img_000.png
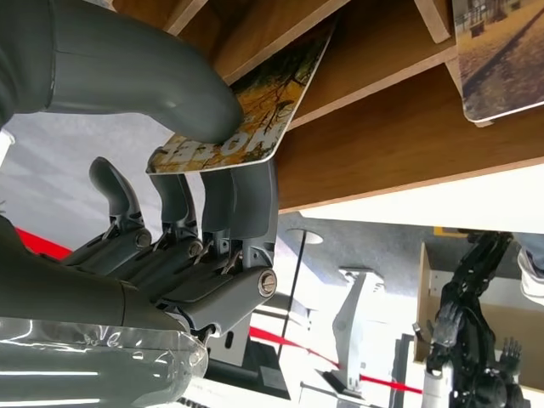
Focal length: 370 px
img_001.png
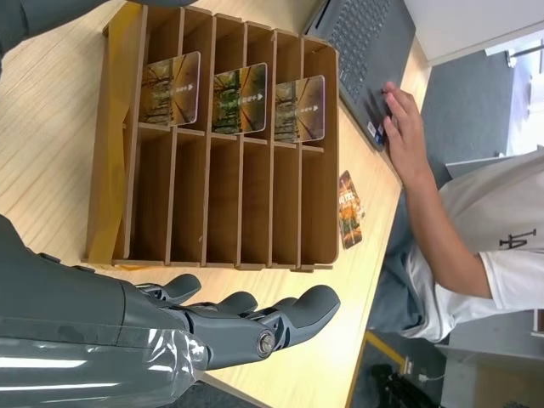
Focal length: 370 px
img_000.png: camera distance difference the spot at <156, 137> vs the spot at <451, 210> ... 158.5 cm
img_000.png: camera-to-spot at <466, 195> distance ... 38.4 cm
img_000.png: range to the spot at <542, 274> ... 76.9 cm
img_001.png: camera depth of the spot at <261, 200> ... 29.4 cm
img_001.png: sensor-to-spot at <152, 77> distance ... 26.9 cm
